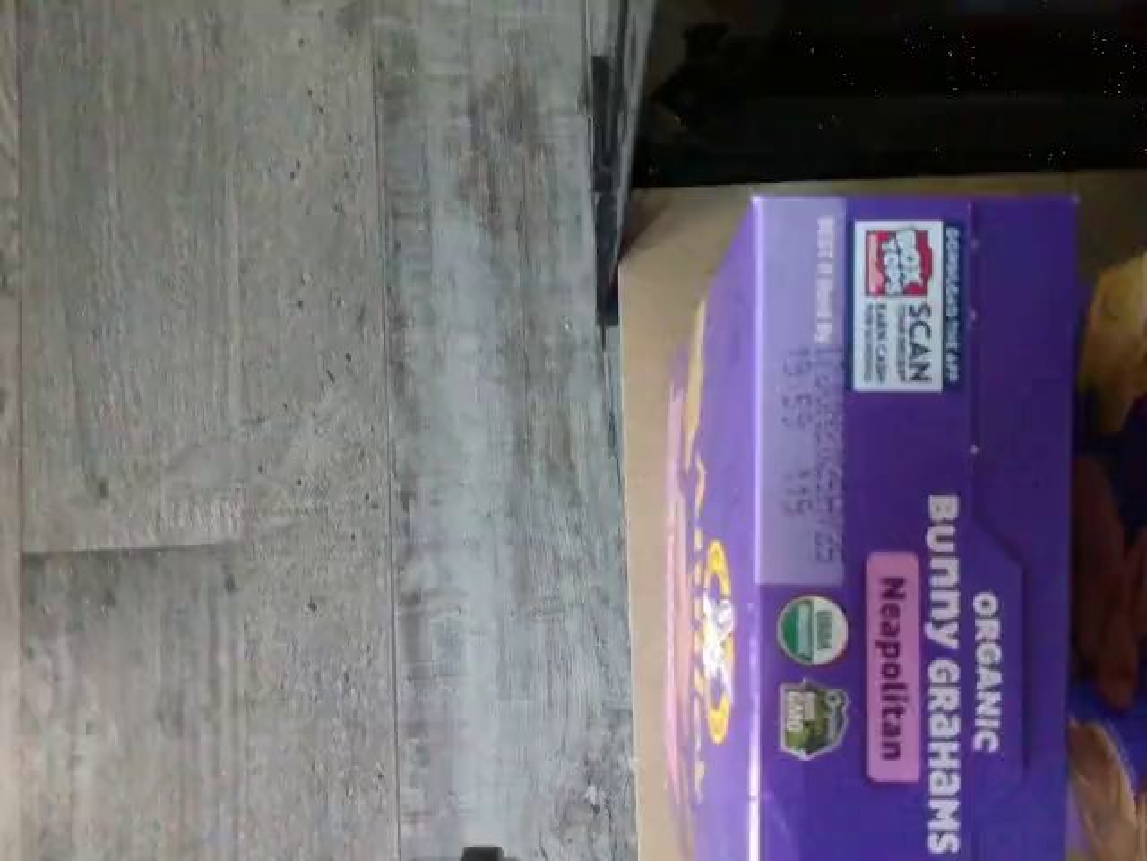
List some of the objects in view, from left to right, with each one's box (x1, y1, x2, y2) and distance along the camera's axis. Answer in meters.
- cardboard box: [620, 176, 1147, 859], 0.360 m
- purple cracker box: [667, 197, 1082, 861], 0.153 m

